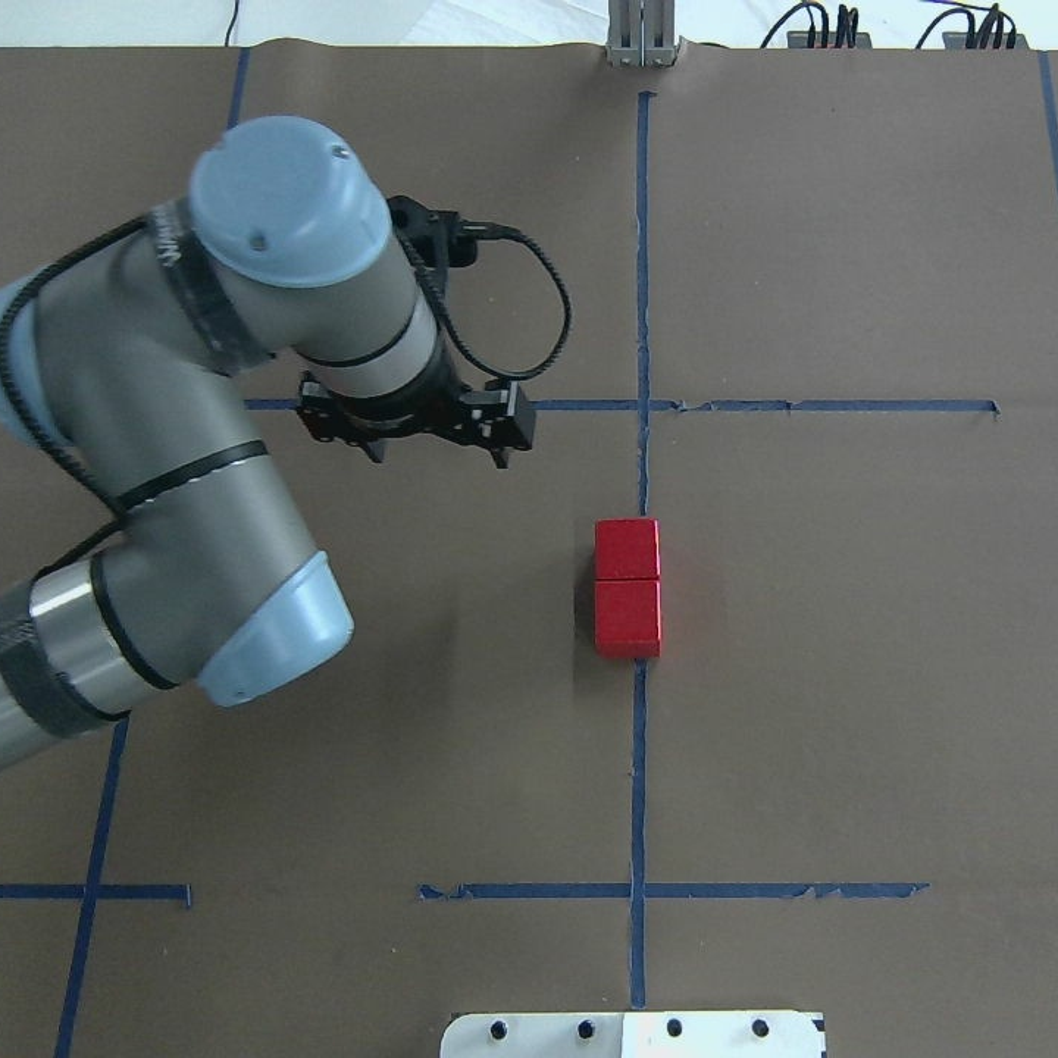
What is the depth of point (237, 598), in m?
0.469
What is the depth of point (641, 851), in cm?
76.6
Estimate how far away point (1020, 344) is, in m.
0.927
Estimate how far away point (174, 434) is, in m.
0.462
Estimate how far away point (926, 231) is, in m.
0.971
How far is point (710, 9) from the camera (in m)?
1.199
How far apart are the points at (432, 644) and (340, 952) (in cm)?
23.3
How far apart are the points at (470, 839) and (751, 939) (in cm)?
21.9
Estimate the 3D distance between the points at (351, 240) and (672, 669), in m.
0.454
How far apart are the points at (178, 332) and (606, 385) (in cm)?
47.3
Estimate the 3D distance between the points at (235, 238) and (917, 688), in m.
0.593
